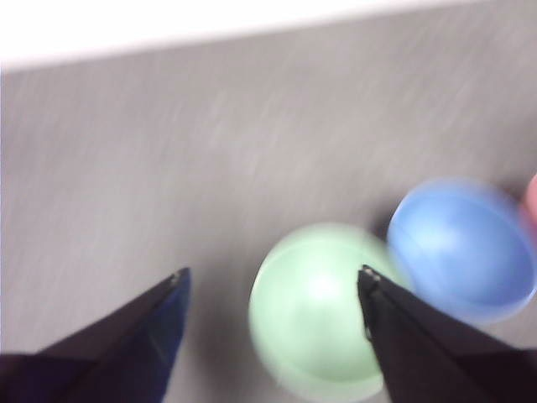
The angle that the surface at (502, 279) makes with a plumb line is 27 deg.
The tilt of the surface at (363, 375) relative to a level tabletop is 66 deg.
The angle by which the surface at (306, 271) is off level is 63 deg.
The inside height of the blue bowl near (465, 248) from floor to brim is 7 centimetres.
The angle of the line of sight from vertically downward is 36 deg.
